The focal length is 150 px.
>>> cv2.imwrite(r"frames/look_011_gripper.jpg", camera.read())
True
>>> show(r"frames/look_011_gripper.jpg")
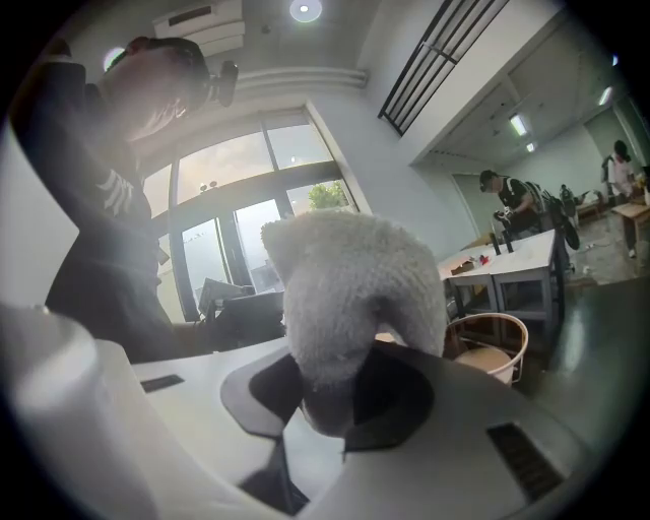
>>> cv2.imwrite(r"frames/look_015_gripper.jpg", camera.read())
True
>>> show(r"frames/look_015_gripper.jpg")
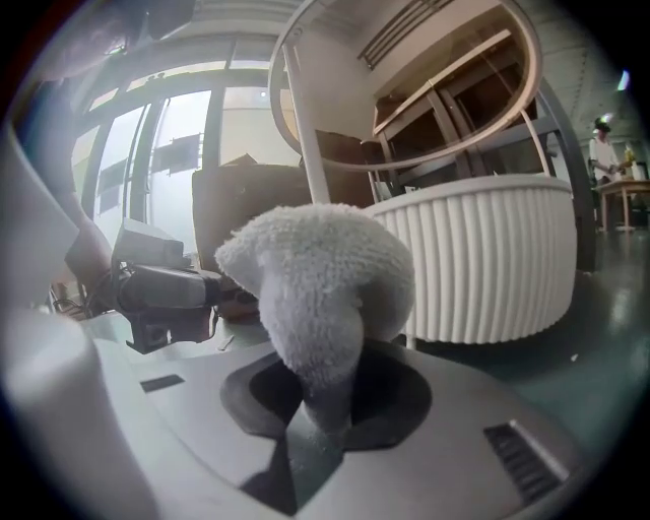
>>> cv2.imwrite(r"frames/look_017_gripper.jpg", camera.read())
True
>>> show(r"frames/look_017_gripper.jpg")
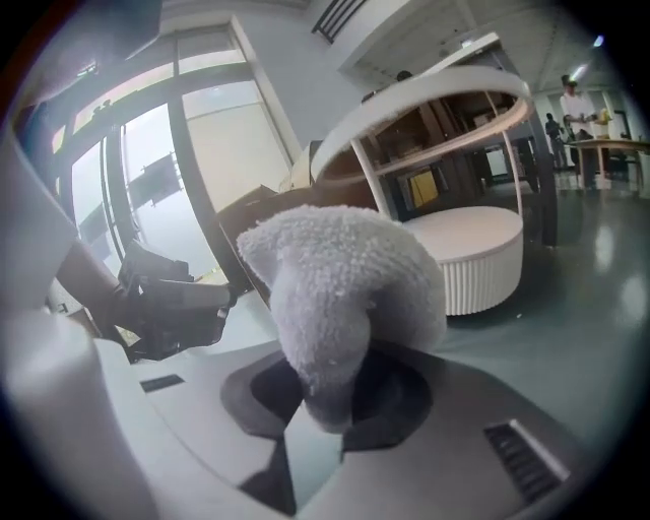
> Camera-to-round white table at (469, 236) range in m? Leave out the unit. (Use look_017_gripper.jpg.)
0.27
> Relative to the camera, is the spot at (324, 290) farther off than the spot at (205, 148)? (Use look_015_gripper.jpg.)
no
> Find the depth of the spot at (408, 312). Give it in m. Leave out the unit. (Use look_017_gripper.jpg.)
0.07
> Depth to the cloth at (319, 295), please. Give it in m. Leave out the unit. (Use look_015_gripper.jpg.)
0.06
